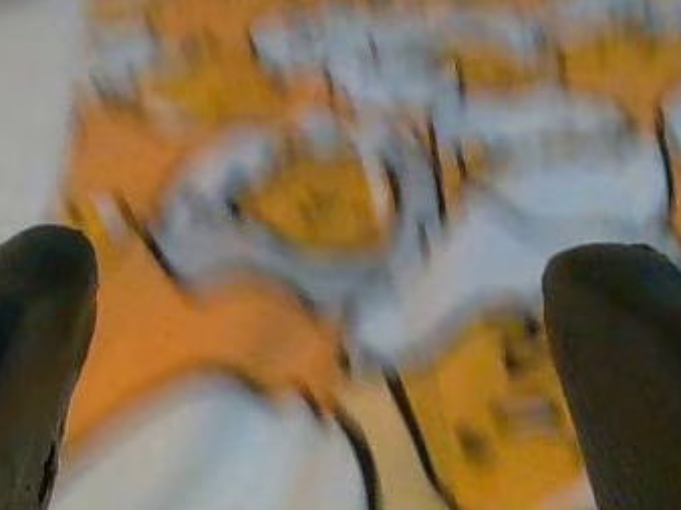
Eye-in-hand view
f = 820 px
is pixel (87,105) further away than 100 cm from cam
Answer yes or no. No.
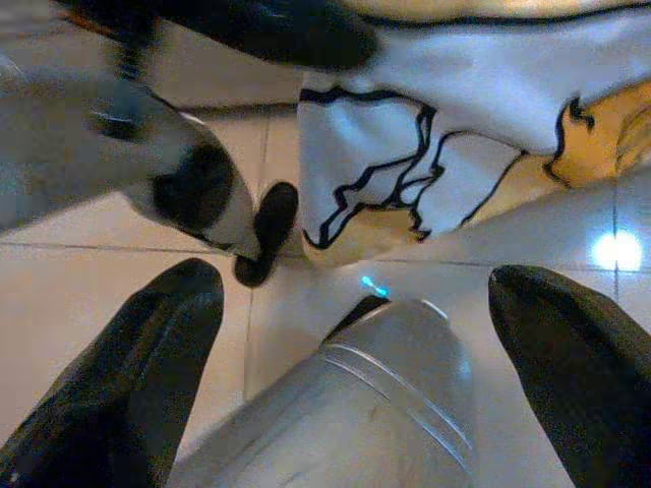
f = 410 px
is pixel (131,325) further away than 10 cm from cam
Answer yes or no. No.
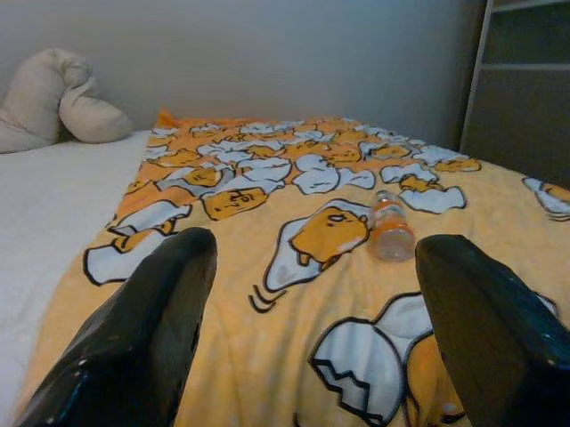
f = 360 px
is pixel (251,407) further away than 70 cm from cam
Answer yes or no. No.
